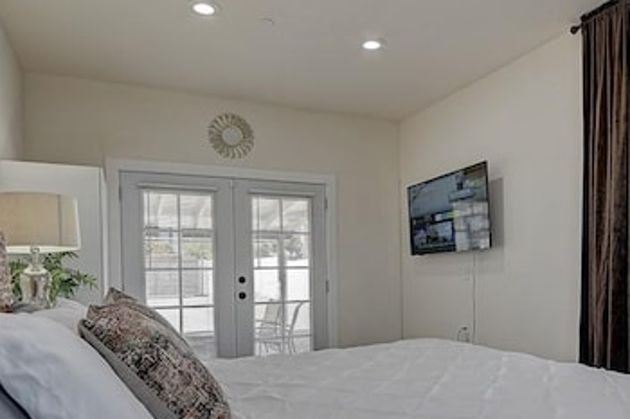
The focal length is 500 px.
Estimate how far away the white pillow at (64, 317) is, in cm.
149.7
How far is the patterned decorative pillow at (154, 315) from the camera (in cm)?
167.5
